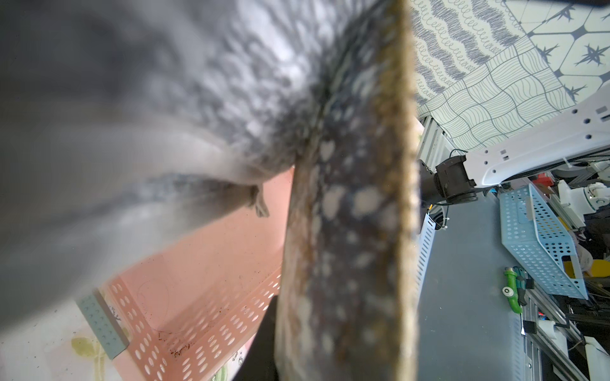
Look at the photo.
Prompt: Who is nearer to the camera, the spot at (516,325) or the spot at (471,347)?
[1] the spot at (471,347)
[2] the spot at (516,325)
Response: [1] the spot at (471,347)

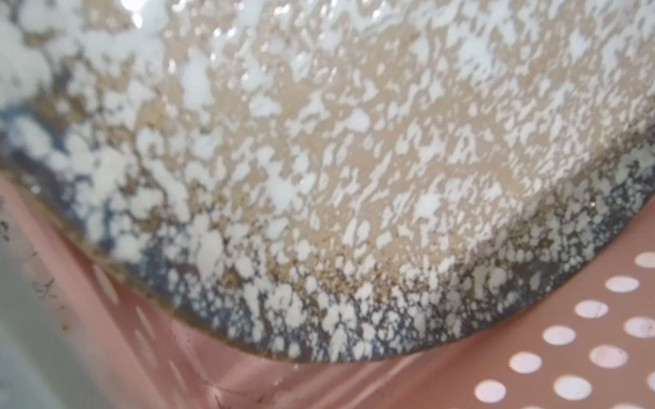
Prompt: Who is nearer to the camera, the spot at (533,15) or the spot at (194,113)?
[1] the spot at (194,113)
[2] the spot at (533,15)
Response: [1] the spot at (194,113)

